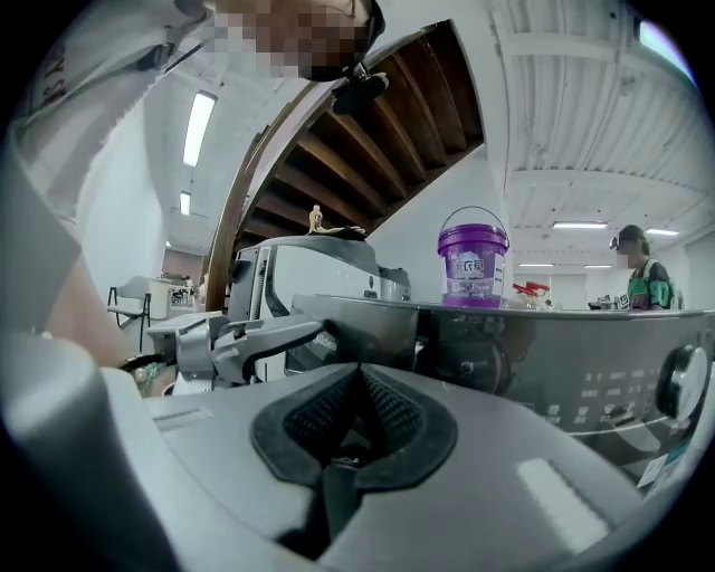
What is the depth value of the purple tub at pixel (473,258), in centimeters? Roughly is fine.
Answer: Approximately 31 cm.
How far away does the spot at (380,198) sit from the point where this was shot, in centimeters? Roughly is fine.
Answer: Approximately 168 cm.
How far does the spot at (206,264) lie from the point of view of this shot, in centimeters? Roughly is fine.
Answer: Approximately 231 cm.
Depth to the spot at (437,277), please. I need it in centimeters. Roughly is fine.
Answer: Approximately 150 cm.
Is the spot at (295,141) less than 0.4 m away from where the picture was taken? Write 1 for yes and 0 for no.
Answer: 0
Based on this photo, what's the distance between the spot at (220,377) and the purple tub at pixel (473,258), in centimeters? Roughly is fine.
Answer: Approximately 42 cm.
